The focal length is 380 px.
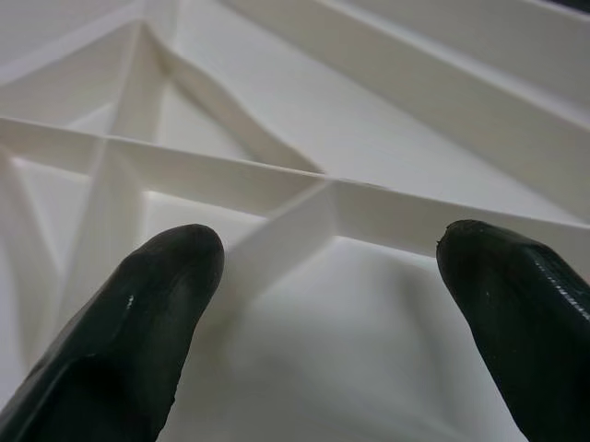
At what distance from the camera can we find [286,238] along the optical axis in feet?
0.393

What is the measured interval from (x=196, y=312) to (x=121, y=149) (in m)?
0.076

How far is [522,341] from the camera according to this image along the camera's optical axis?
0.067 meters

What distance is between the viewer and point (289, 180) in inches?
4.70

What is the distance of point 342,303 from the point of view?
115mm

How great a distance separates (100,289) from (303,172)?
0.068 m

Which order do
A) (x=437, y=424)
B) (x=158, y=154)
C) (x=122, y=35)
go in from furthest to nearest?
(x=122, y=35), (x=158, y=154), (x=437, y=424)

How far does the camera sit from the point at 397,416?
0.102m

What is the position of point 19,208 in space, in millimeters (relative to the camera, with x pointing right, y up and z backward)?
(-103, 4, -134)

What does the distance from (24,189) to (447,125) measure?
0.166m

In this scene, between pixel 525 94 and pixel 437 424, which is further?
pixel 525 94

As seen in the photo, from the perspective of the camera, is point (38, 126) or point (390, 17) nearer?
point (38, 126)

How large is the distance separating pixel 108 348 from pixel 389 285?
83 mm

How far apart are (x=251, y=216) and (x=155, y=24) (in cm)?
12.1

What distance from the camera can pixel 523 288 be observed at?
0.066 m

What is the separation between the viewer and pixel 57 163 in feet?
0.468

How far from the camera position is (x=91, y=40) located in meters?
0.176

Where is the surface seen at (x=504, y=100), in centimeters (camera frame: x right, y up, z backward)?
(7.5, 4.5, -14.3)

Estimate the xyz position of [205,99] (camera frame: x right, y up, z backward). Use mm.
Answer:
(-44, 52, -163)

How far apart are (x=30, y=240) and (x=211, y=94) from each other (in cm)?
8.8

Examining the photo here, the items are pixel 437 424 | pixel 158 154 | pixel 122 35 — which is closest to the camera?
pixel 437 424

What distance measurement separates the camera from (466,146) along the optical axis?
148 mm
